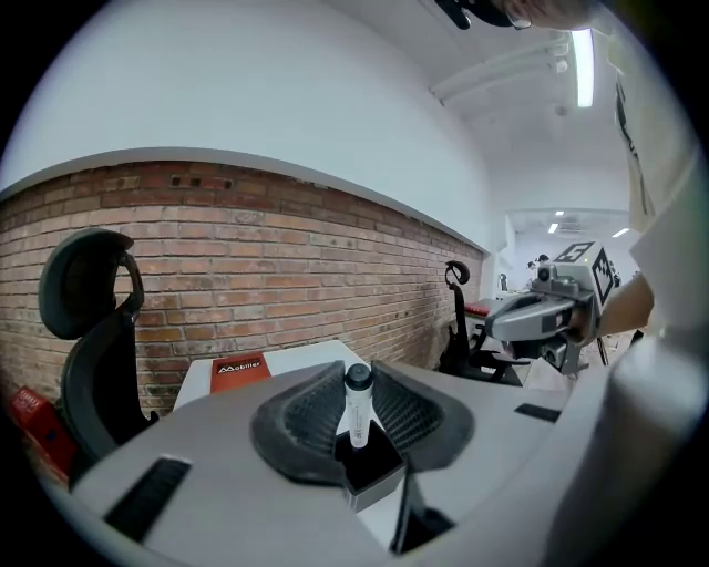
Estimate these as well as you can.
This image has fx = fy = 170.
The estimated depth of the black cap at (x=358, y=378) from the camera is 10.2 cm.
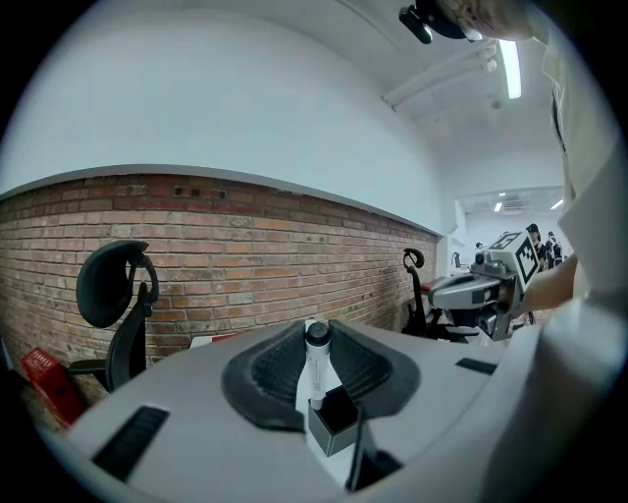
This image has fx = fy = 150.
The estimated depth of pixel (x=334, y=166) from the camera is 71.2 cm.
